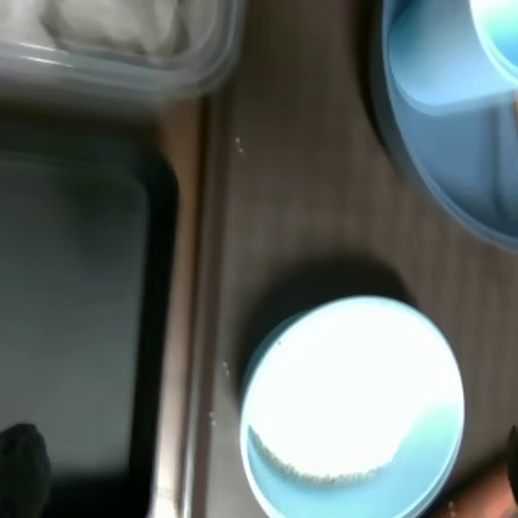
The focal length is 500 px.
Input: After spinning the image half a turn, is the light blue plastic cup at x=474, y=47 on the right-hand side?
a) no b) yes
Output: a) no
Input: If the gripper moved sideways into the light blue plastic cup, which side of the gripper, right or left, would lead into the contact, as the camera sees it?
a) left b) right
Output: b) right
